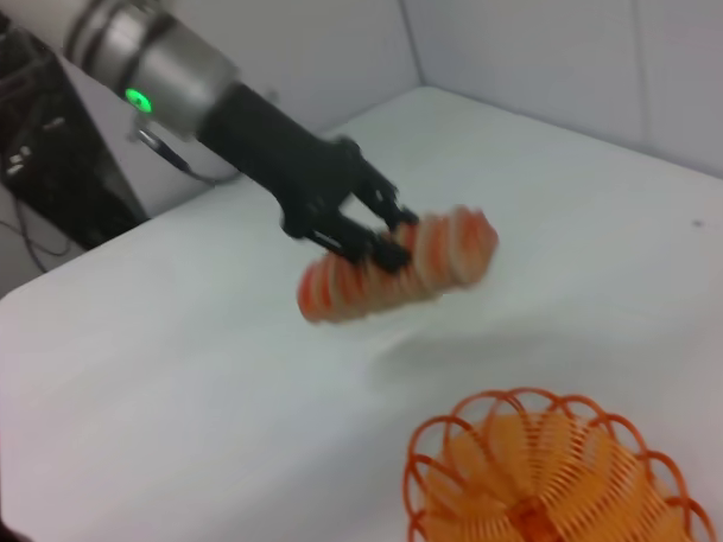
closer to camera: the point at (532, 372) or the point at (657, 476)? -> Going with the point at (657, 476).
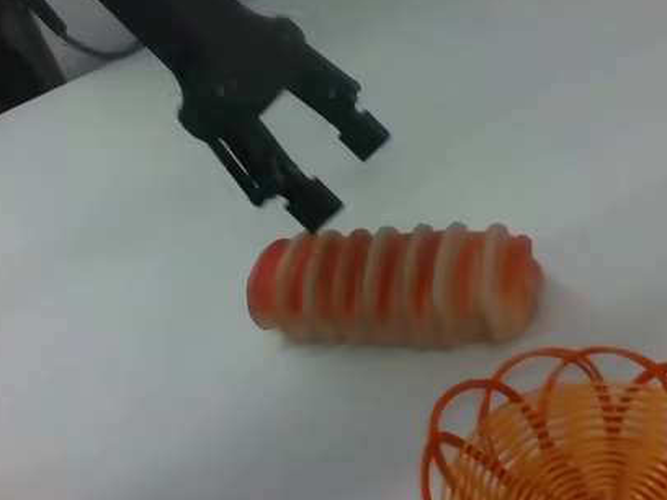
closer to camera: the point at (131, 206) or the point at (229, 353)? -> Going with the point at (229, 353).
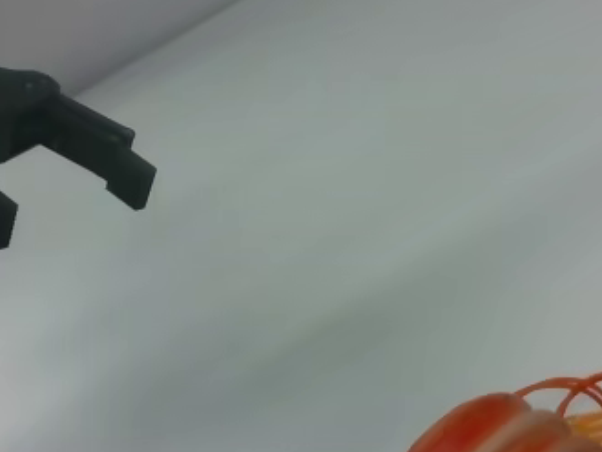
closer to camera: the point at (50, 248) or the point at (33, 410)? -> Going with the point at (33, 410).
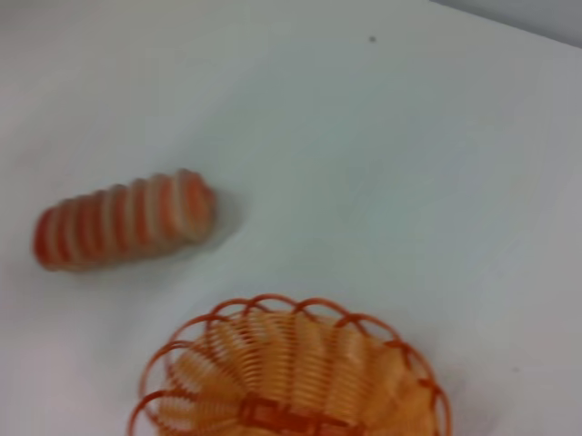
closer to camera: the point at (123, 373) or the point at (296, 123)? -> Going with the point at (123, 373).
